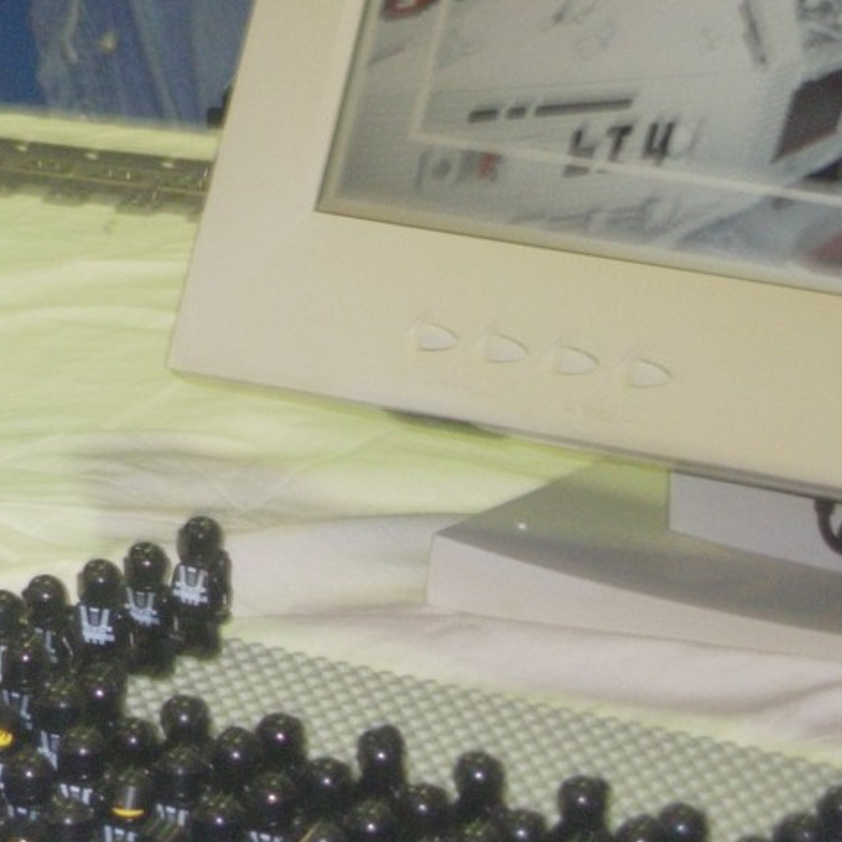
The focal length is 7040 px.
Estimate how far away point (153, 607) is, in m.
2.118
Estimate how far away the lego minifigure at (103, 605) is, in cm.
210.8
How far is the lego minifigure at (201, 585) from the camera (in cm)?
214.6
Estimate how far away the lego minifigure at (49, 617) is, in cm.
209.5
